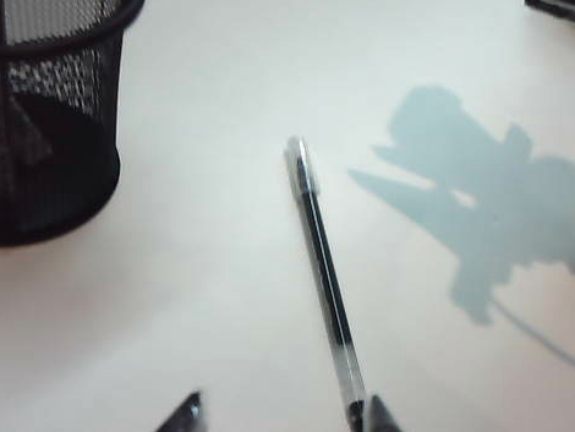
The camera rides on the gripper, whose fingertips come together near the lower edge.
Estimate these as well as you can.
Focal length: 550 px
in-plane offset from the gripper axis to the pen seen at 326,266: Right by 0.002 meters and down by 0.069 meters.
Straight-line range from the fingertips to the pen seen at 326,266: 0.154 meters.
